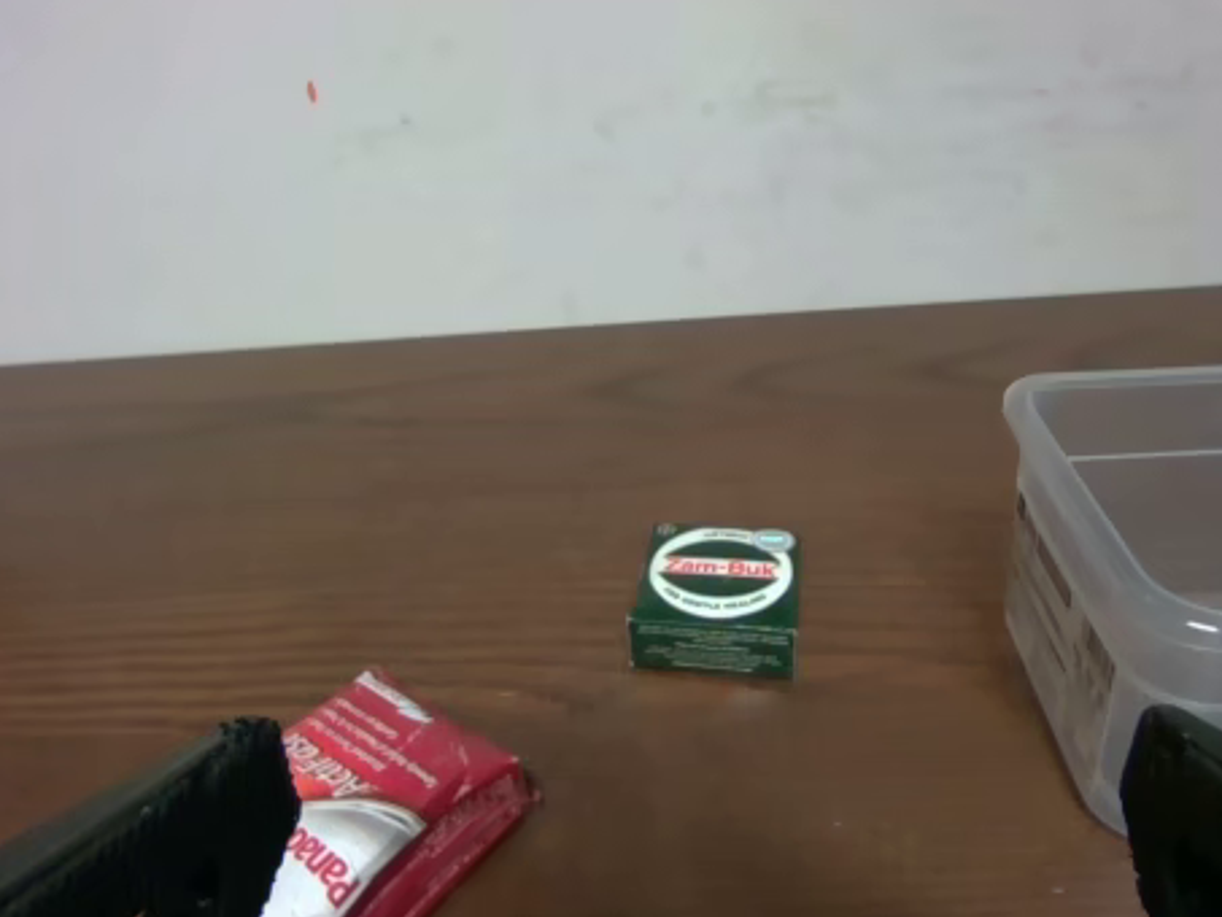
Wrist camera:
Q1. Panning which way, left or right, would be sensible if you want the container seen at (1199,467) centred in the shot?
A1. Right

Q2. If you cut the picture in two and binned the half with the red ActiFast packet seen at (414,791), which half, right or left, did you bin?
A2. Left

Q3. To tow the container seen at (1199,467) closer to the centre of the photo, which side of it should the rope be tied to, right or left?
A3. Left

